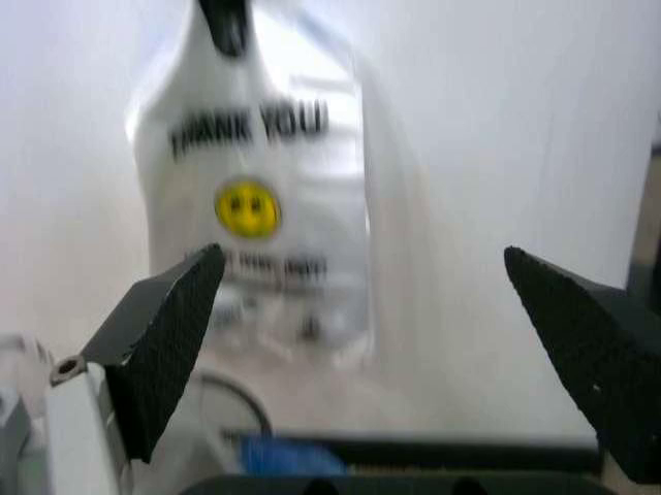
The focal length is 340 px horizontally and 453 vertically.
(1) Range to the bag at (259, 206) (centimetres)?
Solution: around 44.4 cm
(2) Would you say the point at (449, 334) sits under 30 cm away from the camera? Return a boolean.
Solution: false
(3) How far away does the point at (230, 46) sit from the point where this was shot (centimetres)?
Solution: around 41.5 cm
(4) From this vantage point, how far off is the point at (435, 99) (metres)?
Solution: around 0.418 m
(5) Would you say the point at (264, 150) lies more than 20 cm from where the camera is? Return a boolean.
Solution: true
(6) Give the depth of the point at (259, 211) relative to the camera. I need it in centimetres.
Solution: around 44.5 cm
